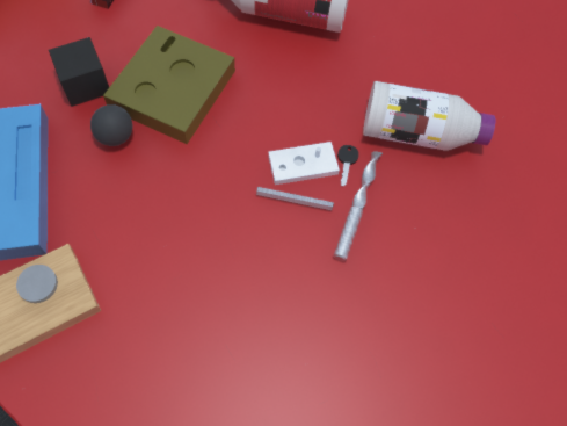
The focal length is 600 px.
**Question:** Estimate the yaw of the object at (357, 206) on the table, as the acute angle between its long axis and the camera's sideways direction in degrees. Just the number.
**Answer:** 70

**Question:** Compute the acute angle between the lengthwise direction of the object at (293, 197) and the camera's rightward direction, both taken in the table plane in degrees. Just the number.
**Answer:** 12

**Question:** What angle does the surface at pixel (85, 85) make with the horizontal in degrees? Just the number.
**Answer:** 90

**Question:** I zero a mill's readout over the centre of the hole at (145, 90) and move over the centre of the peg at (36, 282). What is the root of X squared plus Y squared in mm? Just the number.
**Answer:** 213

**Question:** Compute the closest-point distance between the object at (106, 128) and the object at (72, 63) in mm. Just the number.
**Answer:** 32

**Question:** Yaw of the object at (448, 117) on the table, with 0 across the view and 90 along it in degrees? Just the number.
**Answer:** 11

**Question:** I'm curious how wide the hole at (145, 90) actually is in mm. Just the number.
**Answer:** 21

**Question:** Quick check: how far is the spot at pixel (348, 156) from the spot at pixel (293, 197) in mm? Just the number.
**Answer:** 74

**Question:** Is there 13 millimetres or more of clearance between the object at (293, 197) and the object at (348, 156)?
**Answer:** Yes

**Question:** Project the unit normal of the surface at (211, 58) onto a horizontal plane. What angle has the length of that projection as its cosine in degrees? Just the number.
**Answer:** 90

